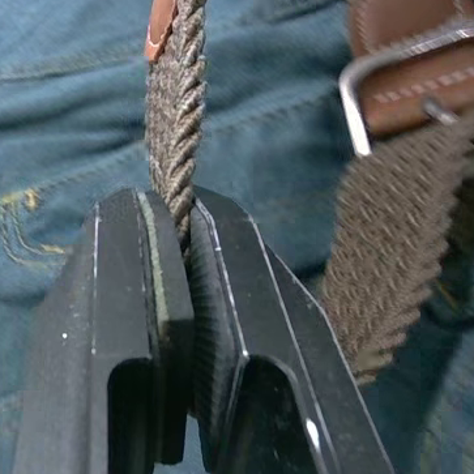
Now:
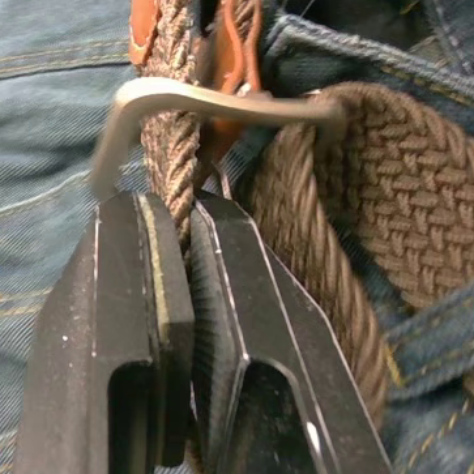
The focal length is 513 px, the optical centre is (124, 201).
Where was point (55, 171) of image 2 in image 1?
[123, 144]
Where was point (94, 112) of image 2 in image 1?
hidden
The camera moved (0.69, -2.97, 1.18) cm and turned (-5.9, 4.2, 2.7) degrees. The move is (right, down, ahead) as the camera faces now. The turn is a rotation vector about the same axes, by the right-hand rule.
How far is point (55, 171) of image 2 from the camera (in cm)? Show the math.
In image 1: (123, 144)
Lens distortion: small
Without the rotation = (123, 144) rotated by (5.9, -4.2, -2.7) degrees = (81, 90)
Shift in y = 90 - 171 = -81 px
Pixels from centre = 90 - 201 = -111 px
Depth = (focal length * move down - pixels from centre * move ahead) / shift = (513 * (-2.97) - (-111) * 1.18) / (-81) = (-1523.61 - (-130.98)) / (-81) = -1392.63 / (-81) = 17.2 cm
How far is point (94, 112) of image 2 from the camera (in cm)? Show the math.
In image 1: hidden, so can't triangulate
Depth by eye ≈ 17.3 cm
